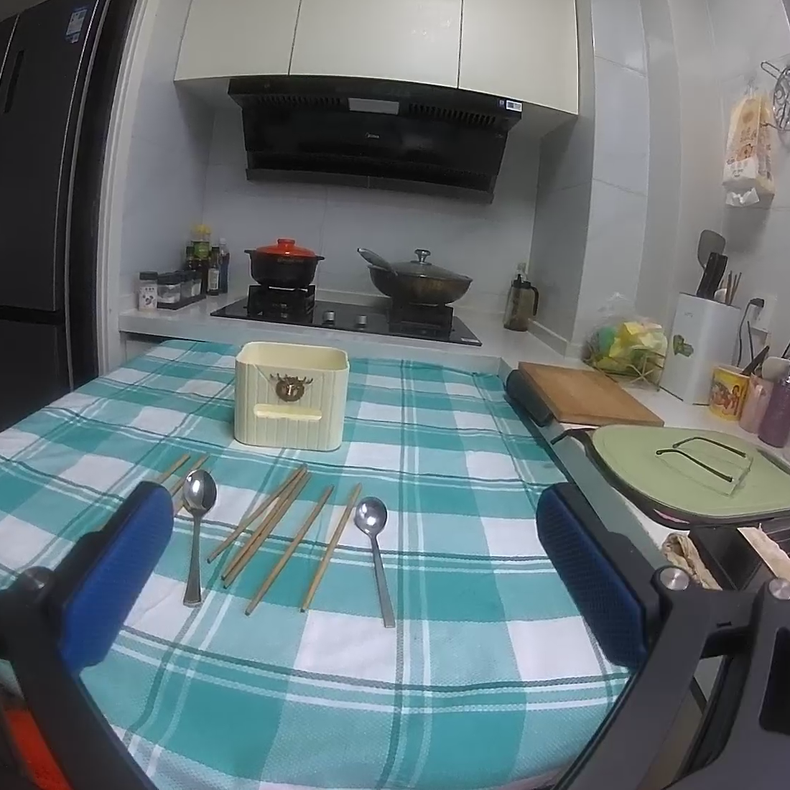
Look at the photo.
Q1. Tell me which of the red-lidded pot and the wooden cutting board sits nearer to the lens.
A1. The wooden cutting board

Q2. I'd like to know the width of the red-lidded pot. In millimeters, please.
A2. 203 millimetres

